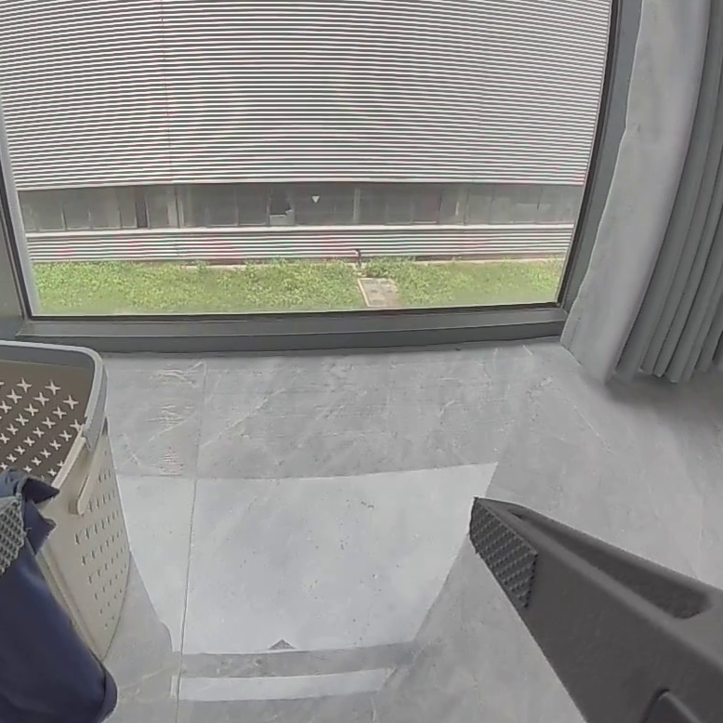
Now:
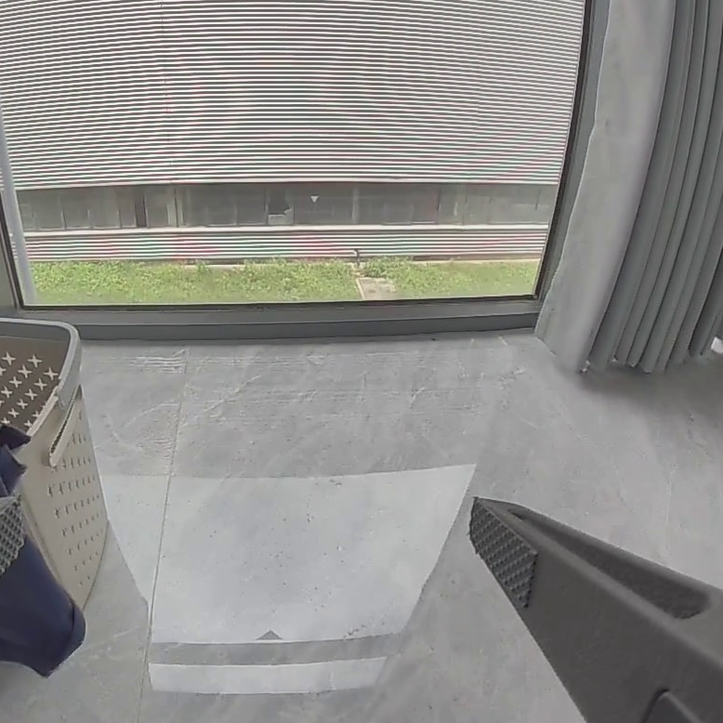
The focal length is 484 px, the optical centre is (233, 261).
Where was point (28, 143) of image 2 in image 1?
[32, 143]
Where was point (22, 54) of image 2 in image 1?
[23, 54]
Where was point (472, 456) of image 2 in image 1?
[500, 471]
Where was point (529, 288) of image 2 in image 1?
[550, 295]
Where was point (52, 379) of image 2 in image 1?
[73, 411]
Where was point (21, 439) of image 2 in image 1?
[48, 492]
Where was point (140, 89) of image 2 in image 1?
[156, 90]
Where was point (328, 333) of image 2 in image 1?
[350, 344]
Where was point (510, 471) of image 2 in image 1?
[544, 489]
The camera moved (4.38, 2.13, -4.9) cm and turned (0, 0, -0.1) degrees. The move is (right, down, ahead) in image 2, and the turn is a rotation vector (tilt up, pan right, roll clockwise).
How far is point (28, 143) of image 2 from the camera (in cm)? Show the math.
Same point in image 1: (32, 143)
Lens distortion: too large to triangulate
Depth ~ 107.3 cm
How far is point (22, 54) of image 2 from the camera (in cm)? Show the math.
Same point in image 1: (23, 54)
Lens distortion: too large to triangulate
Depth ~ 98.5 cm
